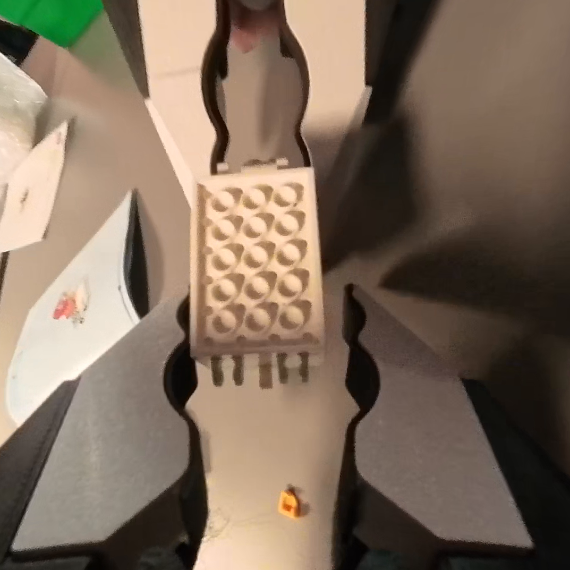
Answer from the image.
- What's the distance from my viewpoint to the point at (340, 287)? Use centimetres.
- 16.8 centimetres
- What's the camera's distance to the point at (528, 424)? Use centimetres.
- 11.3 centimetres
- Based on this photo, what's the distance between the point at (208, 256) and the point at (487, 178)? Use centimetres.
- 9.5 centimetres
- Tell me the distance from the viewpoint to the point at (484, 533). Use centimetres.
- 6.1 centimetres
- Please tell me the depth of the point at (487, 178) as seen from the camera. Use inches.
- 5.7 inches
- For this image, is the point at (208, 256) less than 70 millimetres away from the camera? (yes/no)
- no
